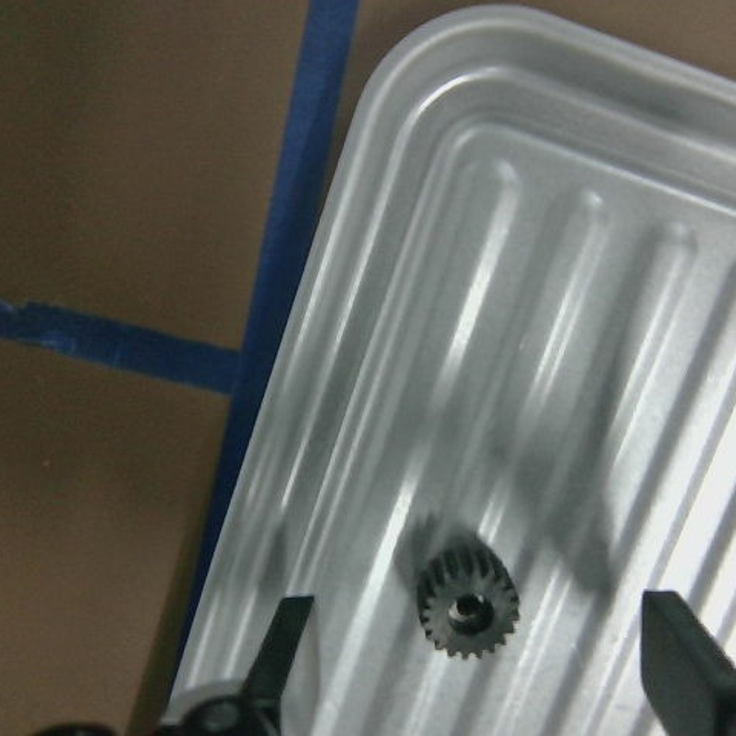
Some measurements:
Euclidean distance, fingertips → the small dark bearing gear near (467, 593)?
0.6 in.
